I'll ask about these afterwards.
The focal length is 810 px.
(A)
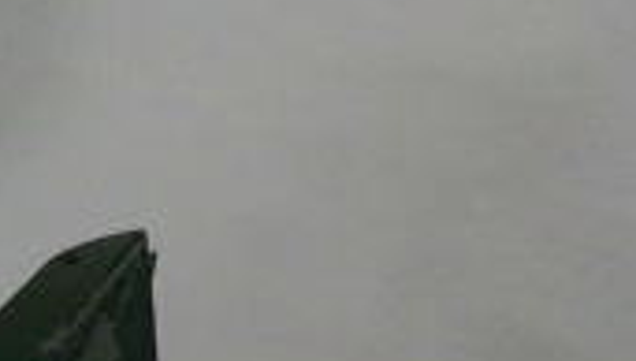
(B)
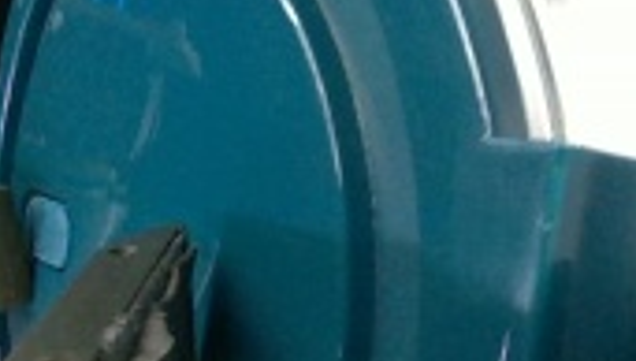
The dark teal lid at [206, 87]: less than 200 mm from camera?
yep
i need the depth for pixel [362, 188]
79 mm
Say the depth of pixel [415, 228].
72 mm
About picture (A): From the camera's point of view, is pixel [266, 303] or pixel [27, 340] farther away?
pixel [266, 303]
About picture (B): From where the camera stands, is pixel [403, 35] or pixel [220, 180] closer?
pixel [403, 35]
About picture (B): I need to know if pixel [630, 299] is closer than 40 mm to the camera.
nope
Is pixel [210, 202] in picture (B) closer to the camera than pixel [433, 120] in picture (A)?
yep
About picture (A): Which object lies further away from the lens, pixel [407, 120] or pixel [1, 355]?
pixel [407, 120]
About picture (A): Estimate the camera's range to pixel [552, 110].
186 mm
